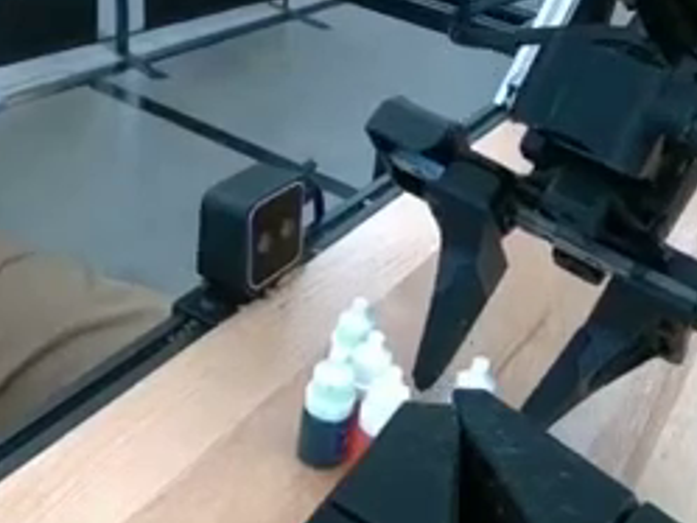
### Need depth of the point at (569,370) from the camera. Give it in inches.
12.4 inches.

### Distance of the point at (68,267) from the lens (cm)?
73.9 centimeters.

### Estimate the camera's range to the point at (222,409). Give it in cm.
35.6 centimeters.

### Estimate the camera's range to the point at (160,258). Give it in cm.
184.7 centimeters.

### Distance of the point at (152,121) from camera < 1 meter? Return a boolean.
False

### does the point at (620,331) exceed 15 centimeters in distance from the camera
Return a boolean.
True

